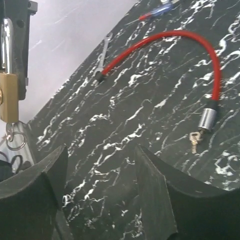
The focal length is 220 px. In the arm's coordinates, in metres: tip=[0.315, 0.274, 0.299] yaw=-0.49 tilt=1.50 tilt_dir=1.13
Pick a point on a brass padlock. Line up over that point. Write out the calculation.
Brass padlock: at (7, 102)
Where the gripper would land: (200, 218)
Gap right in the picture: about -0.036 m
Gap up in the picture: about 0.021 m
Picture right, in the arm's axes = (cos(yaw), sin(yaw)) = (cos(-0.49), sin(-0.49)) = (0.882, -0.471)
Picture up, in the arm's axes = (-sin(yaw), cos(yaw)) = (0.471, 0.882)
Move = gap right * picture right + gap up * picture up = -0.036 * (0.882, -0.471) + 0.021 * (0.471, 0.882) = (-0.022, 0.035) m
New position = tip + move = (0.315, 0.274) + (-0.022, 0.035) = (0.293, 0.309) m
Distance to move = sqrt((-0.022)^2 + 0.035^2) = 0.041 m
Lined up before the move (within 0.02 m)? 0.041 >= 0.02, so no
